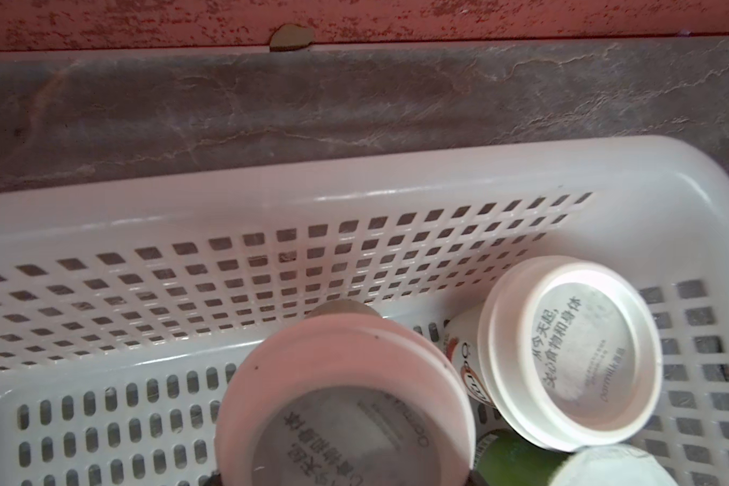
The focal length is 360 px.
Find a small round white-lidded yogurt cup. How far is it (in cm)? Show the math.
Position in the image: (553, 351)
Edges: (501, 413), (638, 294)
Apparent span = √((638 - 501)² + (413 - 294)²) = 181 px
True span ≈ 7.0 cm
Distance from the camera = focal length · true span / apparent span = 360 · 7.0 / 181 = 13.9 cm
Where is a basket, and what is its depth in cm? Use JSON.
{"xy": [49, 322], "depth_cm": 13.2}
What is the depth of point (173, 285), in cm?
13.0
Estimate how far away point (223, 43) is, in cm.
24.3
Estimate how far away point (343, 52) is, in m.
0.238
